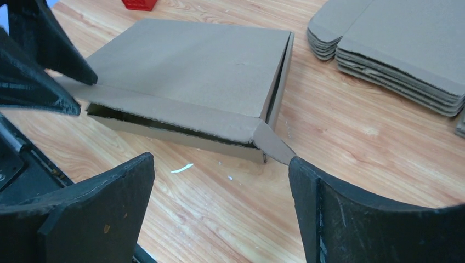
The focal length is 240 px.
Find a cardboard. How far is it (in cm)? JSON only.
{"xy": [188, 90], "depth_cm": 25.5}
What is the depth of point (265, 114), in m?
0.246
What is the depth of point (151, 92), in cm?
25.5
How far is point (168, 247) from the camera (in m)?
0.295
